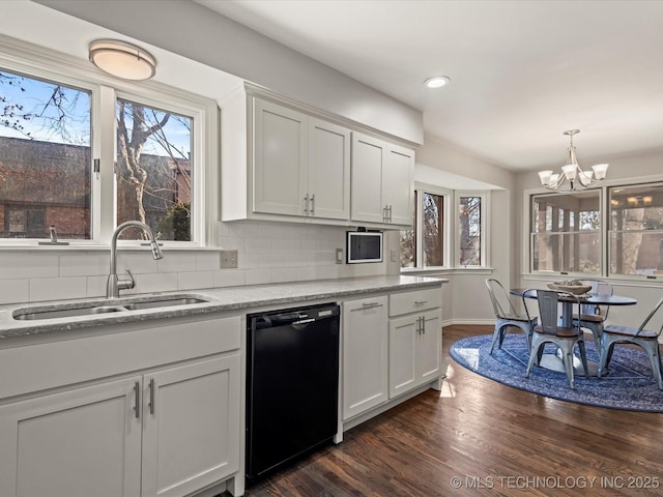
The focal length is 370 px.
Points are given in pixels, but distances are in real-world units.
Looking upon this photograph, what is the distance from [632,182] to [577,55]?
3.50 meters

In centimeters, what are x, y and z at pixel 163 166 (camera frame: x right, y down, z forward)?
(-104, -51, 228)

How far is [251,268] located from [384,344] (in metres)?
1.05

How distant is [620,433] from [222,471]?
244 cm

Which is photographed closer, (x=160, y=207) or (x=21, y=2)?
(x=21, y=2)

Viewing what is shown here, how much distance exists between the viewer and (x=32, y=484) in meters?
1.23

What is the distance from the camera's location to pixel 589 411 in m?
2.66

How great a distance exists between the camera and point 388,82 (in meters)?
2.85

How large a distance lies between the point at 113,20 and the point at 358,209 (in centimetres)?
181

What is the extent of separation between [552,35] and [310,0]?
1.48m

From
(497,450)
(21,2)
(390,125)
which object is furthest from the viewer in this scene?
(390,125)

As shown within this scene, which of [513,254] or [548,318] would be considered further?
[513,254]

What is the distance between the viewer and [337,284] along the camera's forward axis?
2.60 meters

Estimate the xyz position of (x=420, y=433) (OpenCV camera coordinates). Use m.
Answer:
(0.56, 1.18, 2.35)

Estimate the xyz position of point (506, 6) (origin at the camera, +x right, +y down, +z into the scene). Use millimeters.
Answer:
(934, -1295, 1974)

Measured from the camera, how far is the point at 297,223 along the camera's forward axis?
250 centimetres

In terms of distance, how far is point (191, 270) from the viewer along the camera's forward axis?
88.0 inches

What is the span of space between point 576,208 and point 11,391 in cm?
646

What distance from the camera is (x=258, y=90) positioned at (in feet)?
7.25

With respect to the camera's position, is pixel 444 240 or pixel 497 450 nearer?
pixel 497 450

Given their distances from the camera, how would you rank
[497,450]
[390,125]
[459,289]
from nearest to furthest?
[497,450], [390,125], [459,289]

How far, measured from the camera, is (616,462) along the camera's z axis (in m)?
2.04

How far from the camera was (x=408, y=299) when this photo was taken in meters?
2.69
